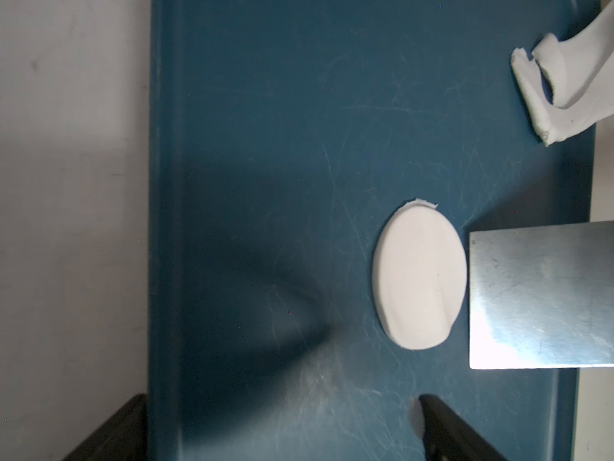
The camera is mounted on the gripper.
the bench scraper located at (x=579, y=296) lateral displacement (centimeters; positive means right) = +14.3
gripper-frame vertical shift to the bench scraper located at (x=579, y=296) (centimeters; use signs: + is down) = -0.5
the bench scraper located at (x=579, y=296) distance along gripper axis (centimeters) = 5.1
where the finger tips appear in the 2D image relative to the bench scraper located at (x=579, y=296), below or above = below
